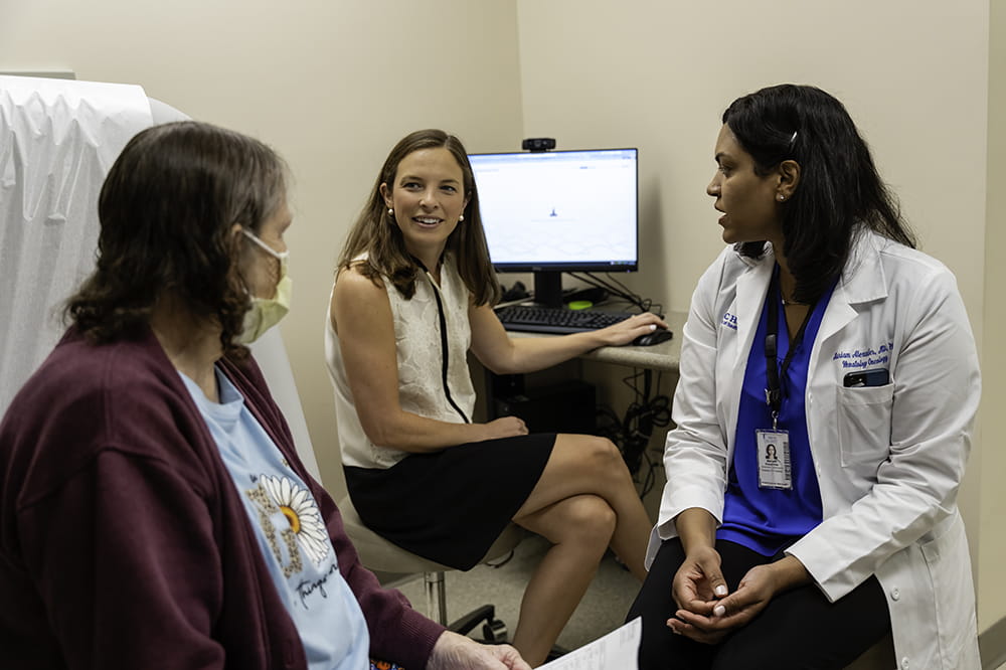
measured depth of the yellow face mask at (268, 305): 6.6 feet.
dist the computer monitor at (558, 213) to the lanyard at (771, 349): 3.4 feet.
sensor-to-computer monitor at (558, 213) distance: 11.5 feet.
